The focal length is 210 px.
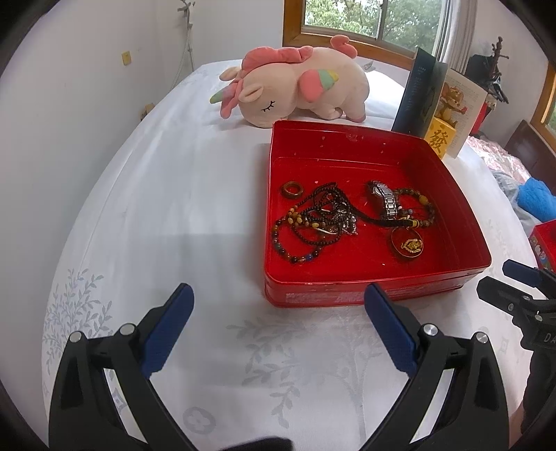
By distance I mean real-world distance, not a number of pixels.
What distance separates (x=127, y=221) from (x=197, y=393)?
24.6cm

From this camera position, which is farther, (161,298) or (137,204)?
(137,204)

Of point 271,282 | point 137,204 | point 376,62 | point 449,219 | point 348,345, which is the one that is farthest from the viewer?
point 376,62

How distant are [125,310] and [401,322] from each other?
0.26m

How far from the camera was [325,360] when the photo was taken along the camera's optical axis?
0.17 metres

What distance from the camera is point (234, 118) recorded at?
40.2cm

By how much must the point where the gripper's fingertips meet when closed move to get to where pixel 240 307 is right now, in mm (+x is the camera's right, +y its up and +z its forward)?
(-37, -43, 66)

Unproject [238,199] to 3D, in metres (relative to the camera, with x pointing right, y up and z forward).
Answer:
(-0.053, 0.038, 0.273)

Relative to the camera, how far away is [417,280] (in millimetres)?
146

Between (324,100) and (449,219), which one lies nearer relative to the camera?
(449,219)

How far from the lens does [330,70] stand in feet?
0.96

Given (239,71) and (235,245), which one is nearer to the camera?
(235,245)

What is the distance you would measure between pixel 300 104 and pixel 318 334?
0.37 meters

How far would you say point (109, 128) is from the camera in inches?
32.37

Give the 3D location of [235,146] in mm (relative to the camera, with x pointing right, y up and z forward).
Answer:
(-75, 141, 341)

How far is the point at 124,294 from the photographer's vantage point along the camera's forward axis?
7.69 inches

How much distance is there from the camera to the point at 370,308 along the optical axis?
10.0cm

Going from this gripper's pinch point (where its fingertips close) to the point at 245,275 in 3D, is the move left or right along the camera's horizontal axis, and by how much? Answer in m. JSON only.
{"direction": "left", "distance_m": 0.034}

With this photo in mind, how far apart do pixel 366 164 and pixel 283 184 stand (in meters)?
0.15

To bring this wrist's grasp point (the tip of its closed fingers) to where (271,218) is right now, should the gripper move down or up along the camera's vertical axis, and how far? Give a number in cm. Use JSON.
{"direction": "up", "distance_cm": 4.7}

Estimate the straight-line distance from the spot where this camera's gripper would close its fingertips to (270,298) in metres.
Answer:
0.06

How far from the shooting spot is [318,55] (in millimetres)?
293

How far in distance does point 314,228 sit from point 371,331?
127 mm

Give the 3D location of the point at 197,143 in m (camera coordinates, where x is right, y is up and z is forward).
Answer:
(-0.150, 0.156, 0.352)

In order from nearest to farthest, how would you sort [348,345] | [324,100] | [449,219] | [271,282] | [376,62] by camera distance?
1. [271,282]
2. [348,345]
3. [449,219]
4. [324,100]
5. [376,62]

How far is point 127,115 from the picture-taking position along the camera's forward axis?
938 mm

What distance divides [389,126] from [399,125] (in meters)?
0.10
